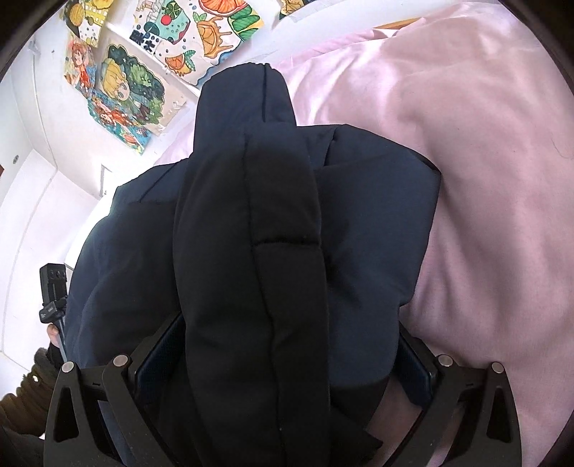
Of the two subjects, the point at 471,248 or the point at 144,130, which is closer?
the point at 471,248

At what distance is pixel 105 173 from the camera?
3.245ft

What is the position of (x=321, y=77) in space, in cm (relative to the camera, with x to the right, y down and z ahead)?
(4.1, -18.6, 18.4)

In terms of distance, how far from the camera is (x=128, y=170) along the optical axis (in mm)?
906

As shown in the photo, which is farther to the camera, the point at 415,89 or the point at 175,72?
the point at 175,72

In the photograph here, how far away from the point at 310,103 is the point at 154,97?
542 mm

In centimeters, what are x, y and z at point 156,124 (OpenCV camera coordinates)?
(-41.1, -40.0, 54.1)

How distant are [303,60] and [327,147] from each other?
24.5 centimetres

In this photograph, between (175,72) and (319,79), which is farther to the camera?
(175,72)

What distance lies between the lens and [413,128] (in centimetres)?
9.5

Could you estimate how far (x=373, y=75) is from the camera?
13.5 centimetres

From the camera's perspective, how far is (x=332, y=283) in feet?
0.26

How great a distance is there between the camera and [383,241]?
0.08 m

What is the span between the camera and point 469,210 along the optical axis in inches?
2.50

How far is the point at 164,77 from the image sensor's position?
14.39 inches

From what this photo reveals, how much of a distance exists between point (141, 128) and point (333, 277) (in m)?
0.83

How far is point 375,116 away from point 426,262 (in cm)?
10.6
